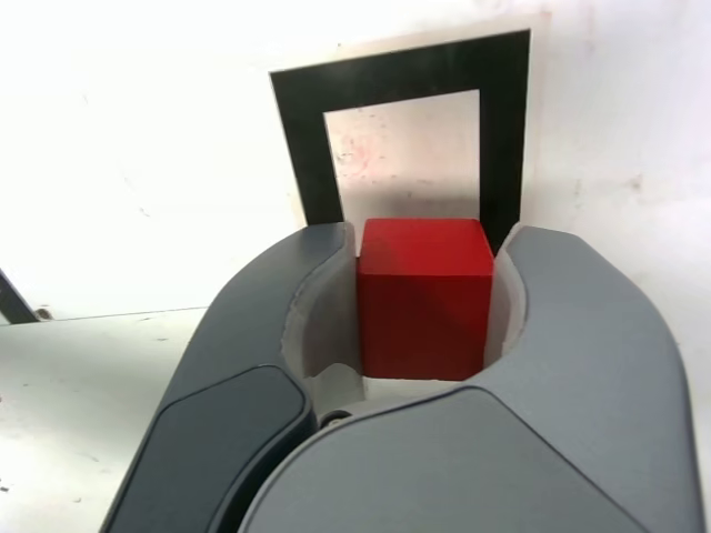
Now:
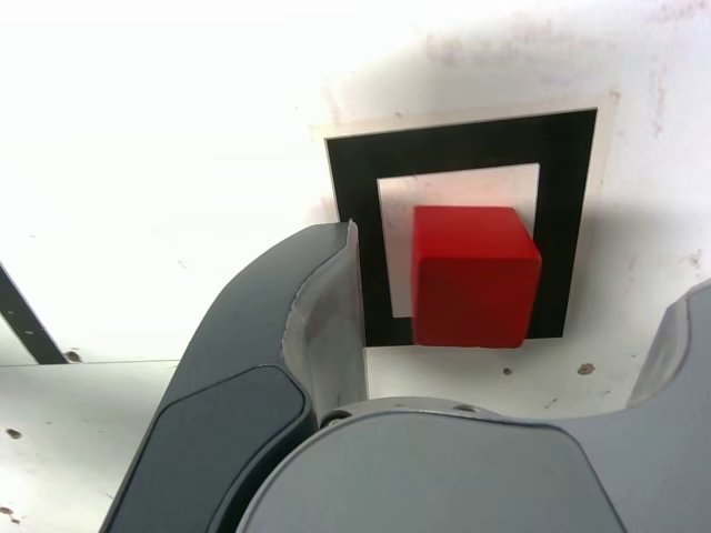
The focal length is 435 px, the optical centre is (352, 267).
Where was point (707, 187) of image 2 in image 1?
[641, 107]
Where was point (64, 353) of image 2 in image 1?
[35, 311]
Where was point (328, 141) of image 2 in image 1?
[273, 75]
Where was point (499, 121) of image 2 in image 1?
[436, 47]
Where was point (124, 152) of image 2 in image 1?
[74, 95]
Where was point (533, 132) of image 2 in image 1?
[471, 57]
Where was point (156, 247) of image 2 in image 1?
[114, 194]
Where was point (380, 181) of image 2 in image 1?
[326, 115]
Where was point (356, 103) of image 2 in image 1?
[296, 34]
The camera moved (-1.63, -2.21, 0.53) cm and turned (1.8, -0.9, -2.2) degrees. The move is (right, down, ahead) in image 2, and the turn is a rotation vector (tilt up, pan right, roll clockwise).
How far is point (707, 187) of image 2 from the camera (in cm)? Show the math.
Same point in image 1: (641, 107)
Lens distortion: small
Corrected for the turn = (641, 107) rotated by (-1.8, 0.9, 2.2) degrees = (654, 132)
Disparity in y = 132 - 187 = -55 px
Pixels from centre = 132 - 267 = -135 px
Depth = (focal length × move down - pixels from centre × move ahead) / disparity = (435 × (-2.21) - (-135) × 0.53) / (-55) = (-961.35 - (-71.55)) / (-55) = -889.8 / (-55) = 16.2 cm
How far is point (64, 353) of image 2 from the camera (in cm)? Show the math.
Same point in image 1: (35, 311)
Lens distortion: small
Corrected for the turn = (35, 311) rotated by (-1.8, 0.9, 2.2) degrees = (43, 312)
Disparity in y = 312 - 353 = -41 px
Pixels from centre = 312 - 267 = 45 px
Depth = (focal length × move down - pixels from centre × move ahead) / disparity = (435 × (-2.21) - 45 × 0.53) / (-41) = (-961.35 - 23.85) / (-41) = -985.2 / (-41) = 24.0 cm
